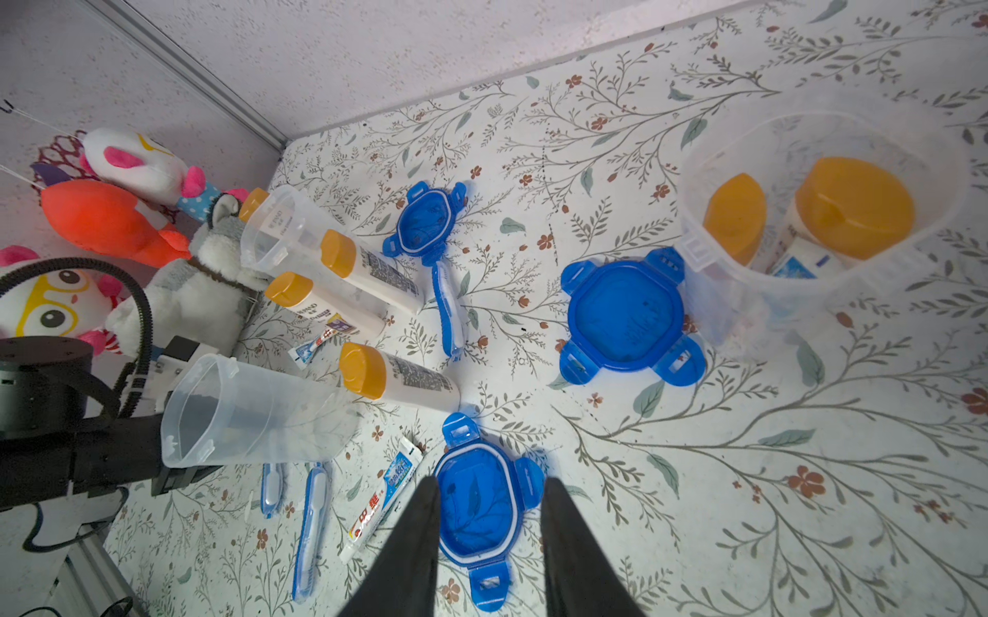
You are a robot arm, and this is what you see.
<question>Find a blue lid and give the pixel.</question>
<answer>(478,508)</answer>
